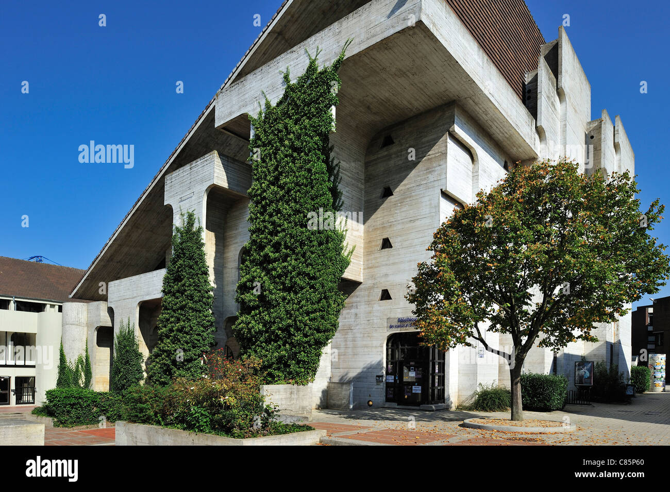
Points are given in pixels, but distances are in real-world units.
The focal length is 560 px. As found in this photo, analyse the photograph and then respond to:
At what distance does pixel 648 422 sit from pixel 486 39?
56.1ft

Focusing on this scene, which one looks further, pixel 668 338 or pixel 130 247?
pixel 668 338

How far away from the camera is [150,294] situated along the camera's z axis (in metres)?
27.7

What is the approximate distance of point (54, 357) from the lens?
3231 cm

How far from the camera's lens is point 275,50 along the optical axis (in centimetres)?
2627

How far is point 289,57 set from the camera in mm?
22875

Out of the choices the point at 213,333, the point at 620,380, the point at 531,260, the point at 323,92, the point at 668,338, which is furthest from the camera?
the point at 668,338

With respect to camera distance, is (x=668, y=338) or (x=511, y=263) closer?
(x=511, y=263)

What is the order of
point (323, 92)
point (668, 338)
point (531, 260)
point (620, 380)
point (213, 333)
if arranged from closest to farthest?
point (531, 260) < point (323, 92) < point (213, 333) < point (620, 380) < point (668, 338)

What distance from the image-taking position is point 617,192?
17.1 meters

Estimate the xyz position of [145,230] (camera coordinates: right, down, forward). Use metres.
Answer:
(-10.81, -0.91, 31.84)

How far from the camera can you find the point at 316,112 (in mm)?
20922

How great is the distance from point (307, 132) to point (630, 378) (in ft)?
107

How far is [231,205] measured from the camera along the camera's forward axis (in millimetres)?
27656

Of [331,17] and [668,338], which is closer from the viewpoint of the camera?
[331,17]

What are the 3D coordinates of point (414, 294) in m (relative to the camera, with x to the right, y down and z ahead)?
(2.80, 1.72, 19.77)

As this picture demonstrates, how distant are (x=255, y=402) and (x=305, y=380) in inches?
263

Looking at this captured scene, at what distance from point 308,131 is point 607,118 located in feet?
86.5

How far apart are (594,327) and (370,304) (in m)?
10.7

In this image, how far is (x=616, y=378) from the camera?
3172 centimetres

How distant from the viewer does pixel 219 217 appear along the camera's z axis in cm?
2762

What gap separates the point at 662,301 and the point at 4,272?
258 feet

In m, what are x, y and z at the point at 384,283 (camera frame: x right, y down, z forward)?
(2.21, 1.66, 25.02)
